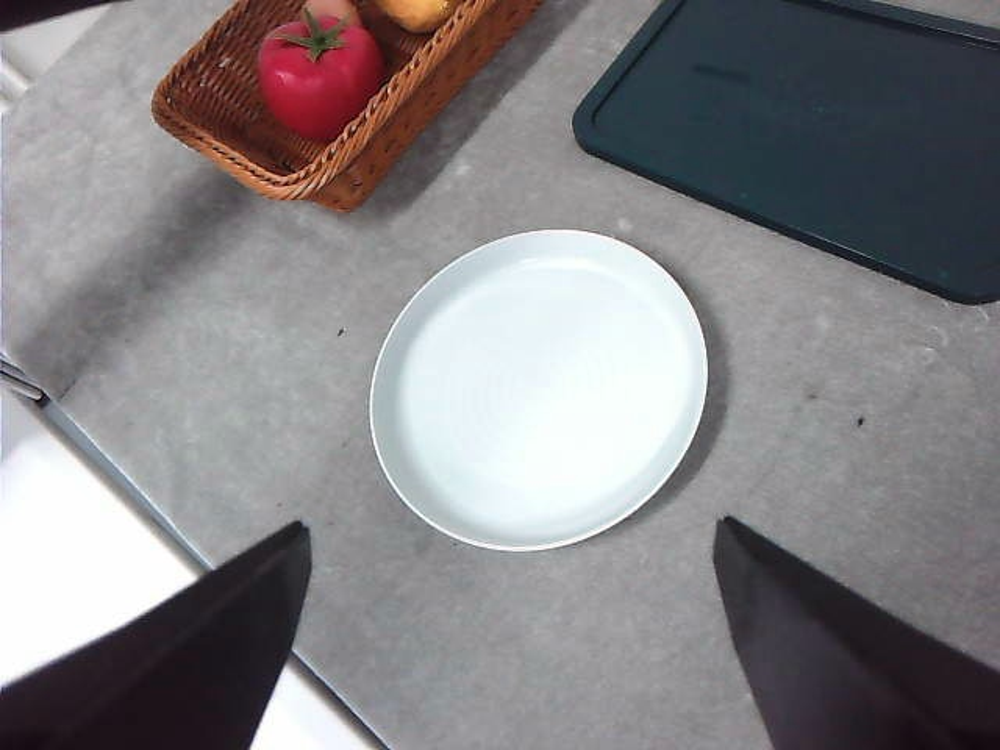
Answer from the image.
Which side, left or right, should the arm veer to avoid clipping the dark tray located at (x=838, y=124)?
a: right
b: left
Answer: b
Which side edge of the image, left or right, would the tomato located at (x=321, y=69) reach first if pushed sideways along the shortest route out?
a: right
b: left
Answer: b
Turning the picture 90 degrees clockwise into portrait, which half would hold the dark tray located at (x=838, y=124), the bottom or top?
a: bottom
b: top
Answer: a
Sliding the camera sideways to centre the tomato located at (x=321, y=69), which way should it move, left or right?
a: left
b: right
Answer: a
